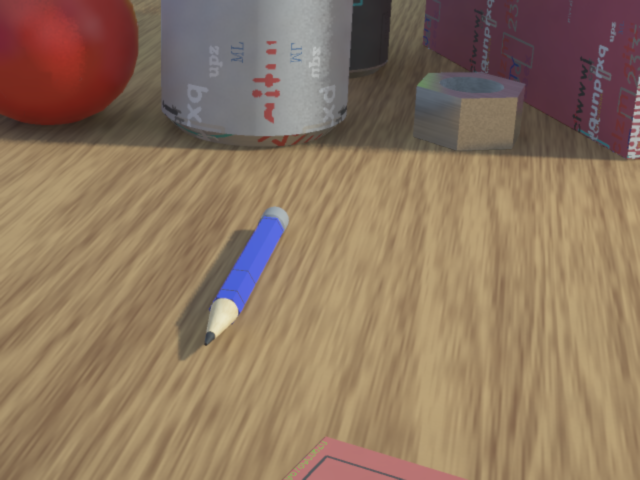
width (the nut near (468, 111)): 41 millimeters
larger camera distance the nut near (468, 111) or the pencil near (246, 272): the nut
